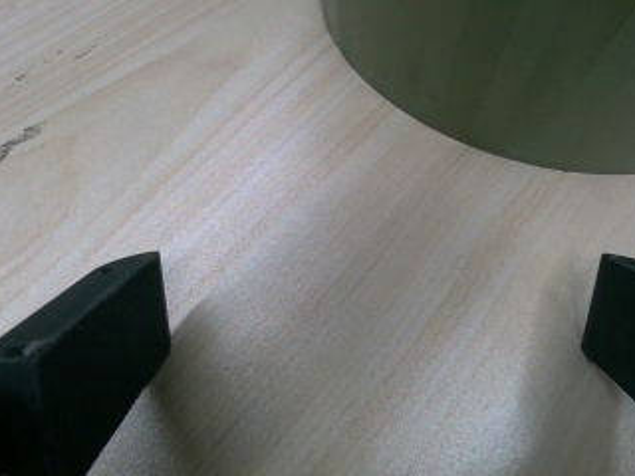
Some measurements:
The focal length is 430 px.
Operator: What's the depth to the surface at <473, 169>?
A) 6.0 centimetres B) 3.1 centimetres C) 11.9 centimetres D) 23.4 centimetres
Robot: C
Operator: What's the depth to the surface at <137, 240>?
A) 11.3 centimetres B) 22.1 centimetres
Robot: A
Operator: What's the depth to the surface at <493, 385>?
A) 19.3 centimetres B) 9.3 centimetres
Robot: B
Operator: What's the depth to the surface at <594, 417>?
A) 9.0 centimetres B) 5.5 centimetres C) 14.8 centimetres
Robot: A
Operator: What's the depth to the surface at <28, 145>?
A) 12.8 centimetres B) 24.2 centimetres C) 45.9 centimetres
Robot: A
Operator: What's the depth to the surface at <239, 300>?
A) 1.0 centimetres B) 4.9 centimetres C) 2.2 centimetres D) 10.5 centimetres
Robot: D
